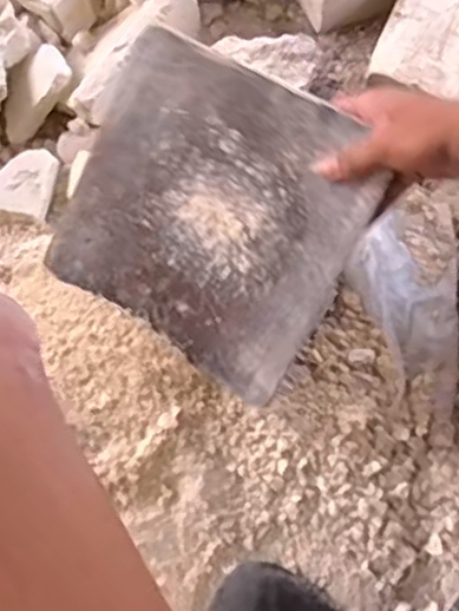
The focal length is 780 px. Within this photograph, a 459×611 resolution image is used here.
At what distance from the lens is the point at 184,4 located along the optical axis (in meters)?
0.772

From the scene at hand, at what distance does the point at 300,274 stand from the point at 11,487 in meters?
0.412

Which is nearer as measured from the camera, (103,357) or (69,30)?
(103,357)

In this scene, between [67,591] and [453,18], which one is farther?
[453,18]

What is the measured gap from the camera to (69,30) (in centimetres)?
81.0

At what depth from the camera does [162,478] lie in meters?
0.657

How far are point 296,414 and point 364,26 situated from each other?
1.433 ft

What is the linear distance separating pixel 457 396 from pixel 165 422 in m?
0.270

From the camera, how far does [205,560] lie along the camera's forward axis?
66.3cm

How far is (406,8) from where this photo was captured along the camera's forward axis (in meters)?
0.770

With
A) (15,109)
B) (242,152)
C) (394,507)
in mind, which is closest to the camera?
(242,152)

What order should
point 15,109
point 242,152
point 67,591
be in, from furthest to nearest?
point 15,109
point 242,152
point 67,591

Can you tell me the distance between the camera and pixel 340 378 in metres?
0.720

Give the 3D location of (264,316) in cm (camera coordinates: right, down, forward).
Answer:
(2.9, 0.8, 65.3)

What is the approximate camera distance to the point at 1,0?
776 millimetres

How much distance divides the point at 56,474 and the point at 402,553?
510 millimetres

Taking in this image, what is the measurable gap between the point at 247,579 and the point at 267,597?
0.020 m

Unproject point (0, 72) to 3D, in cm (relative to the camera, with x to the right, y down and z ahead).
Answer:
(-22.7, -23.1, 75.2)

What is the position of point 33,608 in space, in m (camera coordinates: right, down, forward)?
(-0.059, 0.090, 0.250)

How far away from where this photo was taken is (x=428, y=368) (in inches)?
28.92

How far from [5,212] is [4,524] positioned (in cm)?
54.5

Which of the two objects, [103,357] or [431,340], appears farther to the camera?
[431,340]

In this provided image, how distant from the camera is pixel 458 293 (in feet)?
2.482
